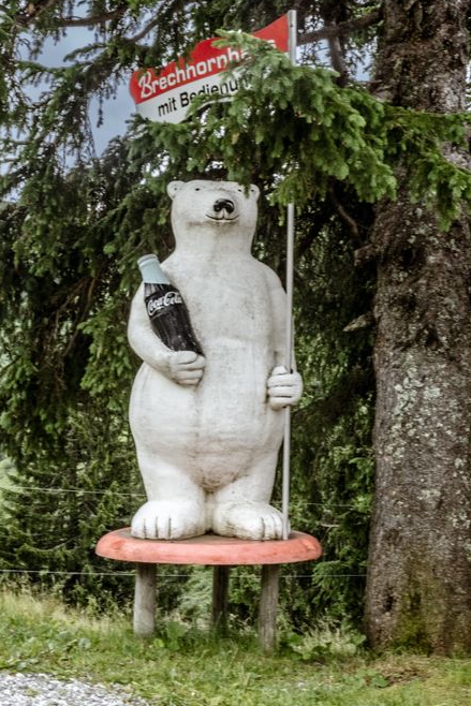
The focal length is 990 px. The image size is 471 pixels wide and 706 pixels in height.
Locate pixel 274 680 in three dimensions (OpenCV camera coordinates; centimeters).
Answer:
(19, 160, 484)

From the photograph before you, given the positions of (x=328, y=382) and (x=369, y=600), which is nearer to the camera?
(x=369, y=600)

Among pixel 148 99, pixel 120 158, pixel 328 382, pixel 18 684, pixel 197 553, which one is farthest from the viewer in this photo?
pixel 328 382

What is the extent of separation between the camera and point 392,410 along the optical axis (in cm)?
560

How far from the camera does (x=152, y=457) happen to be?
18.0 feet

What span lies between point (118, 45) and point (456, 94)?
7.45ft

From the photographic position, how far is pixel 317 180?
5.10 meters

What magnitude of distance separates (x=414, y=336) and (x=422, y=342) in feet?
0.18

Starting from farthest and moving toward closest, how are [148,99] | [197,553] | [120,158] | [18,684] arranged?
1. [120,158]
2. [148,99]
3. [197,553]
4. [18,684]

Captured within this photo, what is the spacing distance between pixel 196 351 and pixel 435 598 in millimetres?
1858

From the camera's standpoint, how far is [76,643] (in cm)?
506

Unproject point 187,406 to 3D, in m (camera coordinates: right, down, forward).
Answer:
(-0.26, 0.29, 5.38)

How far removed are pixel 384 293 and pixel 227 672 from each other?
229 cm

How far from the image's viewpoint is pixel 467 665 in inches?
201

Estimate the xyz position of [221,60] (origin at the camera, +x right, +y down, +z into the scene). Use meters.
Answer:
(-0.08, -1.72, 5.79)

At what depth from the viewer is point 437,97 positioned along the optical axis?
574 cm

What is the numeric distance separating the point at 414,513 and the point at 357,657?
844 millimetres

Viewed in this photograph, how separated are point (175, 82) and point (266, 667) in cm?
338

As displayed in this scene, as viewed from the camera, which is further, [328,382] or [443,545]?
[328,382]

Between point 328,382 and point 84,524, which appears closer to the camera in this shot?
point 328,382

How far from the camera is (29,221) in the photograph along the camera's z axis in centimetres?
687

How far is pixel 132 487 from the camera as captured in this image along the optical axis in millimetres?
18959

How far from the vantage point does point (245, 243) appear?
5.80 m
